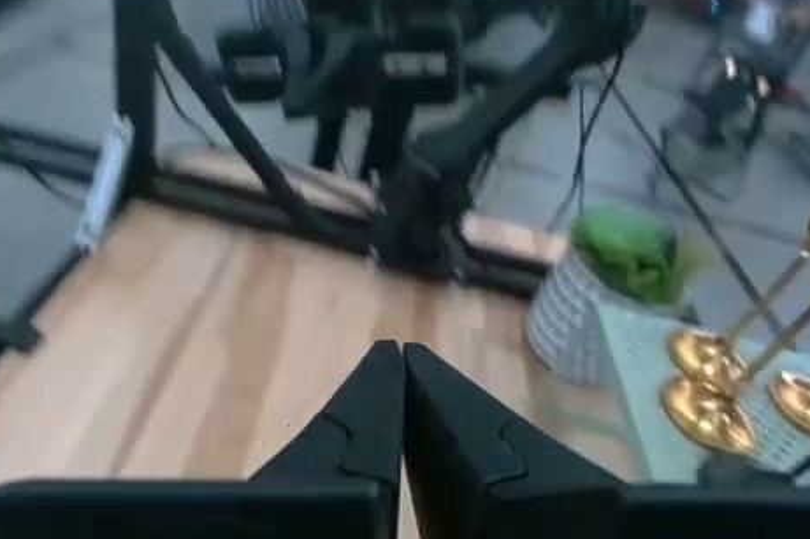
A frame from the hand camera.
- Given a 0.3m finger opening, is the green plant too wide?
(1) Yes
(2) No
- 2
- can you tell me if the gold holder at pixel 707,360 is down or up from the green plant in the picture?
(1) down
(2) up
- 1
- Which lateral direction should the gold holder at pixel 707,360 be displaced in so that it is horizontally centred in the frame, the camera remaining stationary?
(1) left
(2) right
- 1
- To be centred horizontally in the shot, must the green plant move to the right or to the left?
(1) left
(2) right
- 1
